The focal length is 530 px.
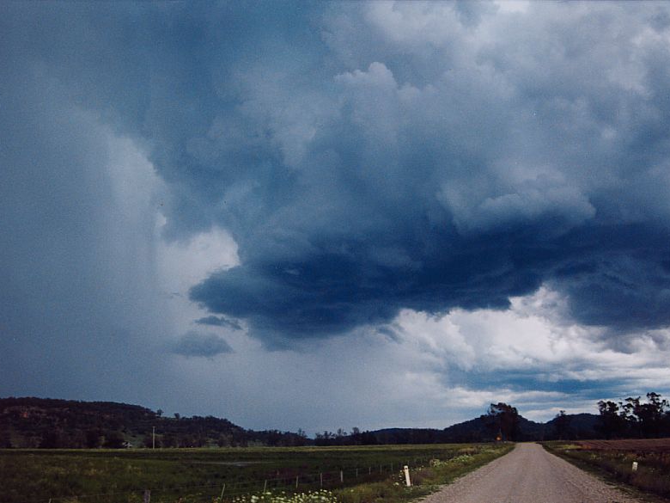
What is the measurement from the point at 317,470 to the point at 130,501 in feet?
103

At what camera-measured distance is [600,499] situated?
23.1 meters

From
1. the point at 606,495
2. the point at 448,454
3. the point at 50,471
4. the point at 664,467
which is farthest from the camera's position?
the point at 448,454

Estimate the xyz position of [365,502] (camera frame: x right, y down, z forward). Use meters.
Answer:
(1.35, 11.04, 23.10)

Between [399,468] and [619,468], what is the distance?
63.3 ft

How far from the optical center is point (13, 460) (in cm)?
6430

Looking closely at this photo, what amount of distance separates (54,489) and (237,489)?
56.9ft

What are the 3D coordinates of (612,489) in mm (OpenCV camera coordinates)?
(14732, 12606, 27480)

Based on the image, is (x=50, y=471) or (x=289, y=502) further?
(x=50, y=471)

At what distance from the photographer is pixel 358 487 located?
26.2 meters

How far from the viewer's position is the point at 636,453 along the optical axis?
56993mm

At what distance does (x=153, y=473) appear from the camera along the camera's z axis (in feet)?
191

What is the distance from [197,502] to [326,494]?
347 inches

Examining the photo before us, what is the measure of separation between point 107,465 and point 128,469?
582cm

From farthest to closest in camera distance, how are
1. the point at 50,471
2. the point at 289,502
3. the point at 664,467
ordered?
the point at 50,471, the point at 664,467, the point at 289,502

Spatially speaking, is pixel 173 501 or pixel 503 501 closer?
pixel 503 501

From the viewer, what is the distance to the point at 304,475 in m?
53.1

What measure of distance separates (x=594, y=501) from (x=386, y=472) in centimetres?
2239

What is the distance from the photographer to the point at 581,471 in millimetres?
40948

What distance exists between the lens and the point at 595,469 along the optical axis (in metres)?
44.3

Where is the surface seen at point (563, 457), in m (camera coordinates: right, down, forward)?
(29.41, 26.57, 67.00)

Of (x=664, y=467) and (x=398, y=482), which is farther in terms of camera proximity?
(x=664, y=467)

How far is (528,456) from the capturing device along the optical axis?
66359 millimetres
